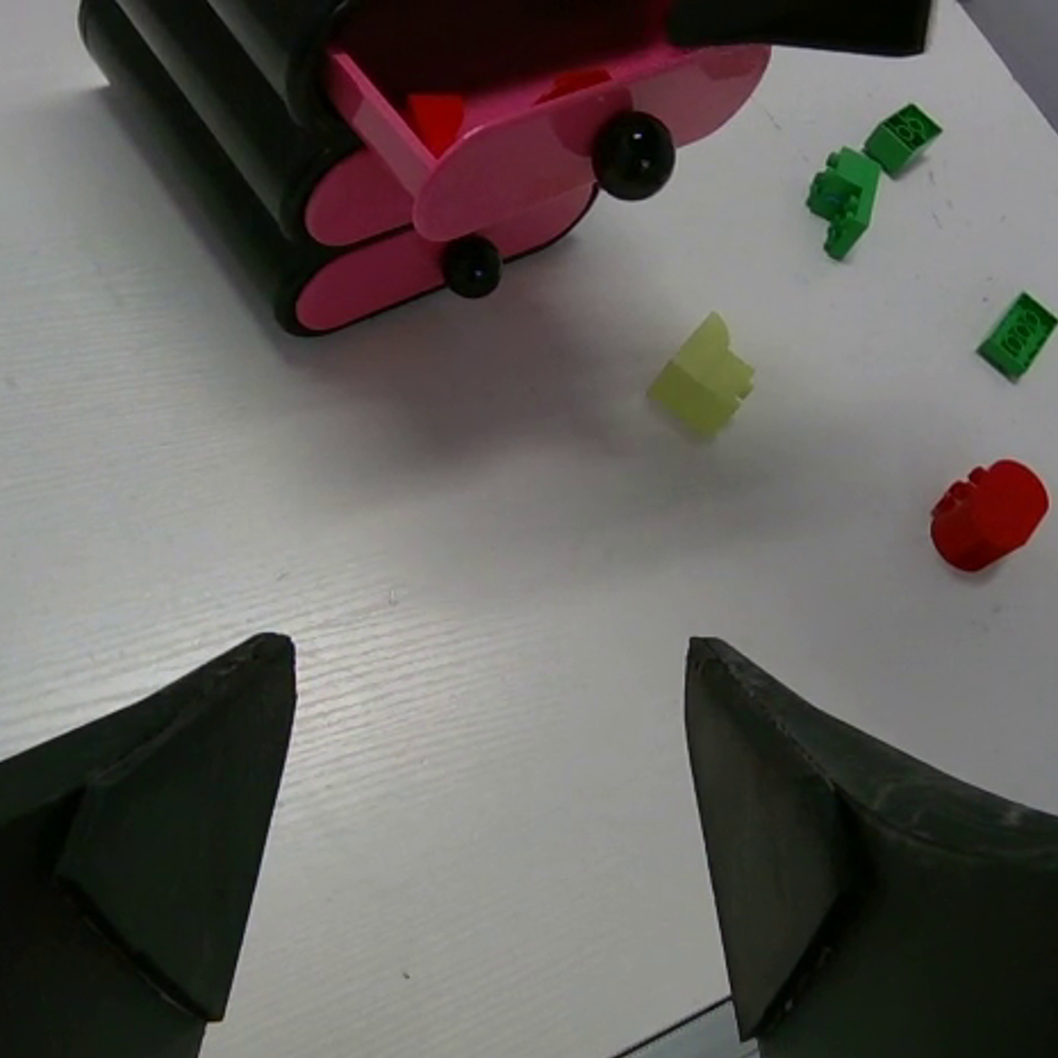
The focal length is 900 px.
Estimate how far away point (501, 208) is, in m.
0.324
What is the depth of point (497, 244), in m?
0.459
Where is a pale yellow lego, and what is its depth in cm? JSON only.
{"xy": [704, 385], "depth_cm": 45.4}
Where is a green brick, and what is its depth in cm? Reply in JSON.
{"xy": [1027, 324], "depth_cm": 57.9}
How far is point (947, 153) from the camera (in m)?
0.656
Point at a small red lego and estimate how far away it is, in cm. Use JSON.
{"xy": [986, 513], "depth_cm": 47.1}
